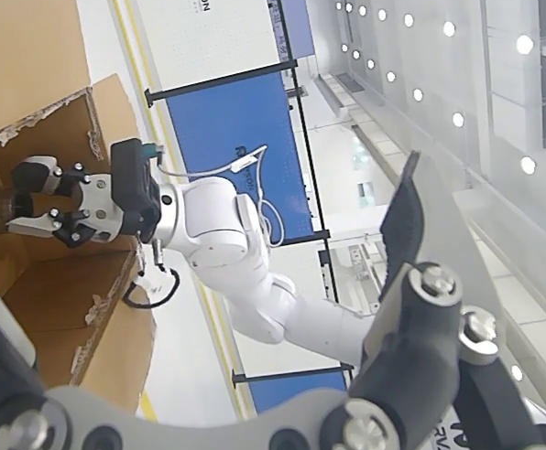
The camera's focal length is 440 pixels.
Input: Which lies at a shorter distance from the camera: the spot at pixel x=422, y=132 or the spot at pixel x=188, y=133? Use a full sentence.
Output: Between the spot at pixel x=188, y=133 and the spot at pixel x=422, y=132, the nearer to the camera turns out to be the spot at pixel x=188, y=133.
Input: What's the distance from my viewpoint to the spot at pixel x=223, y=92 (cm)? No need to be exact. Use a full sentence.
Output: Relative to the camera, the spot at pixel x=223, y=92 sits at a depth of 310 centimetres.
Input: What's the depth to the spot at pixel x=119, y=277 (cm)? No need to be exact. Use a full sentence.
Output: From the lens, the spot at pixel x=119, y=277 is about 53 centimetres away.
